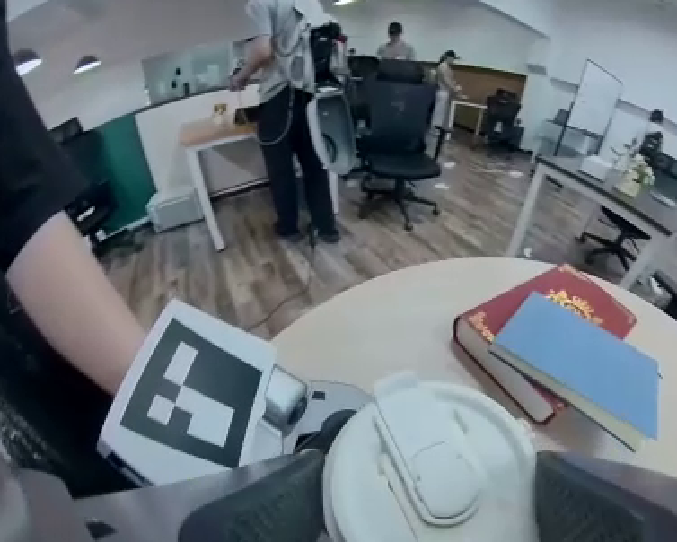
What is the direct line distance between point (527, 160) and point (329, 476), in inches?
206.4 in
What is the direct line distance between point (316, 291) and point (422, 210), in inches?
49.9 in
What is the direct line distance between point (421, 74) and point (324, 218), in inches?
52.8 in
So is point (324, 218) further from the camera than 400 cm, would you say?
No
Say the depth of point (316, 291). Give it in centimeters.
156.6 cm
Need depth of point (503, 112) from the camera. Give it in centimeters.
333.5 cm
